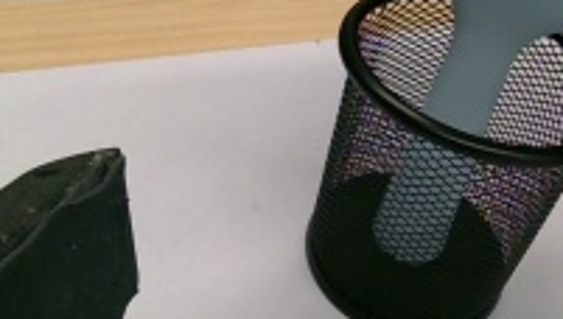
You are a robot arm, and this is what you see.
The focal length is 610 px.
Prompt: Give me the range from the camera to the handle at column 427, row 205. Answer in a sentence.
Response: Measured from the camera, the handle at column 427, row 205 is 17.5 centimeters away.

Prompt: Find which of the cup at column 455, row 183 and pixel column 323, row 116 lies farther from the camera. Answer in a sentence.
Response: Of the cup at column 455, row 183 and pixel column 323, row 116, the more remote from the camera is pixel column 323, row 116.

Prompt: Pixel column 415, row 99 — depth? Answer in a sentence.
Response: From the lens, pixel column 415, row 99 is about 23.9 centimeters away.

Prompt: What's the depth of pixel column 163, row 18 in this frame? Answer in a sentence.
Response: Seen from the camera, pixel column 163, row 18 lies at a depth of 39.2 centimeters.

